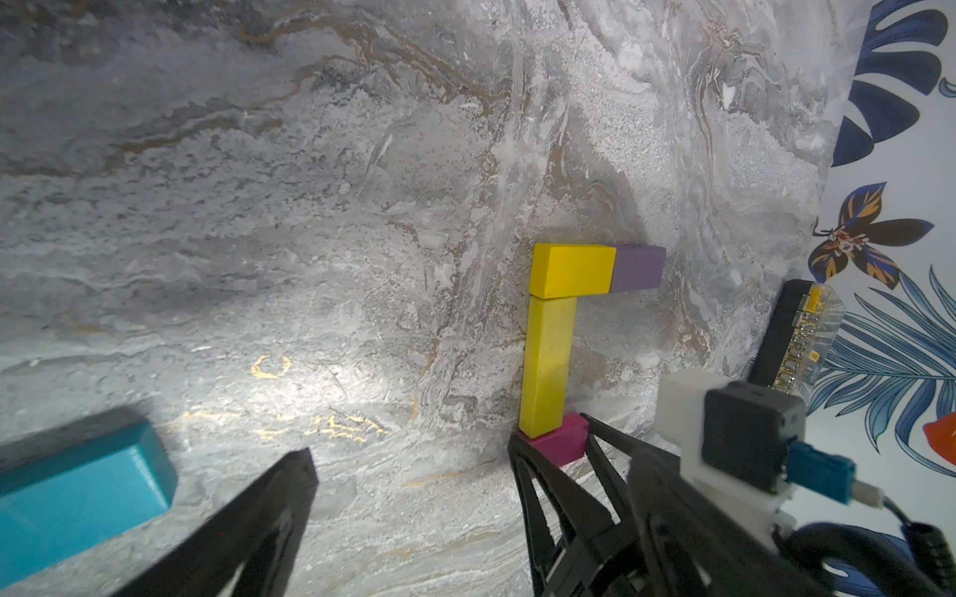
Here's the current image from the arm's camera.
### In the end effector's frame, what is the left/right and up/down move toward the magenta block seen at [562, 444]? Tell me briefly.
Move 6.5 cm to the right and 11.3 cm down.

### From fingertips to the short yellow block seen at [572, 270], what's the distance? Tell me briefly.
Something like 13.8 cm.

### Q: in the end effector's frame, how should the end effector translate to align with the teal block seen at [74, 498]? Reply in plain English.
Needs 12.9 cm to the left and 2.0 cm down to point at the teal block seen at [74, 498].

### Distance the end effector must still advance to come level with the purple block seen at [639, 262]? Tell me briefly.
The purple block seen at [639, 262]: 15.6 cm.

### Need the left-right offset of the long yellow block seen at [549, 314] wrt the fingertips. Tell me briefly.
About 4.8 cm to the right, I think.

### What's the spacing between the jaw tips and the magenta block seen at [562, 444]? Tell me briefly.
16.4 cm in a straight line.

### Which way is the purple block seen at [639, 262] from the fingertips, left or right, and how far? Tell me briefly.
Estimate: 12.0 cm to the right.

